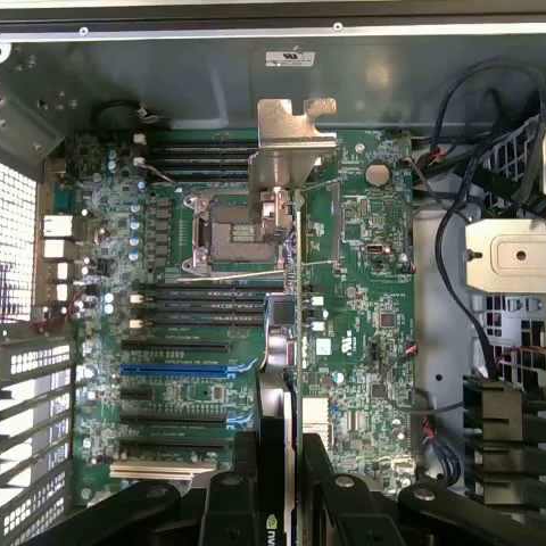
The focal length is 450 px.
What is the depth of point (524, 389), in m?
0.30
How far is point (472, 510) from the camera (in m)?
0.09
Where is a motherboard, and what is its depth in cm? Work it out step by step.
Location: (174, 298)
Edge pixels: (72, 319), (413, 310)
Size in the image = √((413 - 72)² + (319 - 310)²) = 341 px
Physical size ≈ 28.7 cm
Depth = focal length × physical size / size in the image = 450 × 28.7 / 341 = 37.9 cm
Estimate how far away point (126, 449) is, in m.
0.37
